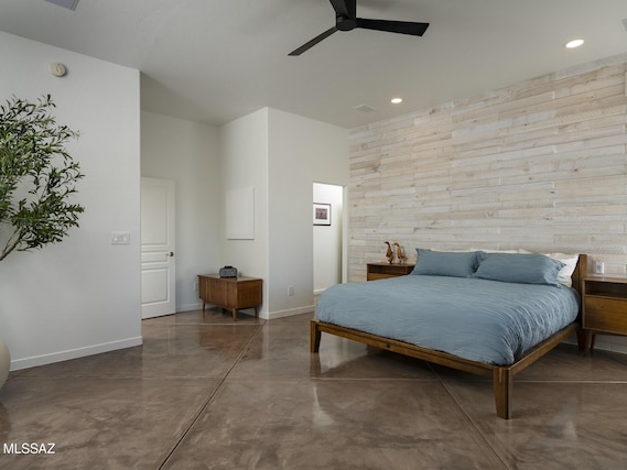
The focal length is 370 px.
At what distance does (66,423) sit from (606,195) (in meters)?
5.01

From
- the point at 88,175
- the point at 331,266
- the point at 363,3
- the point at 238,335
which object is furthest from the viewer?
the point at 331,266

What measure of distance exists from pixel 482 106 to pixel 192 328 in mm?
4612

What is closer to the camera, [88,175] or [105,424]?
[105,424]

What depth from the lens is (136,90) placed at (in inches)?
156

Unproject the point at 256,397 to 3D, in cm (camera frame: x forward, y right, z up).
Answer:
(265, -41, -116)

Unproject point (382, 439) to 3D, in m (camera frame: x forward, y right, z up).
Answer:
(2.12, 0.40, -1.17)

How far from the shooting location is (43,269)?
3353mm

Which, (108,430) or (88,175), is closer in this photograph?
(108,430)

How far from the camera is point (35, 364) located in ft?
10.9

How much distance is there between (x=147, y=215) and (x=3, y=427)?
3.41m

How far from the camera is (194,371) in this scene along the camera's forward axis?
3179 millimetres

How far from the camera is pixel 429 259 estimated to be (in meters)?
4.62

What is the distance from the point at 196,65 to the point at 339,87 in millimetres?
1658

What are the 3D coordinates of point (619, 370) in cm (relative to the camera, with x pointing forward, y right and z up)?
(325, 267, -118)

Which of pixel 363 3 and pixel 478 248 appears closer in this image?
pixel 363 3

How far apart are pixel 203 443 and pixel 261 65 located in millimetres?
3463

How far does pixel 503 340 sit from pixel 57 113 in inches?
164

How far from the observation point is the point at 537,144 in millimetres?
4273

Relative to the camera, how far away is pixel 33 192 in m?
3.16

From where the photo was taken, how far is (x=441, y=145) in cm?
516

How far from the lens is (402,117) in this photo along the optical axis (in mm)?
5596

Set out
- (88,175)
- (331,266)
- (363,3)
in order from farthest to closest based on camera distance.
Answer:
(331,266), (88,175), (363,3)
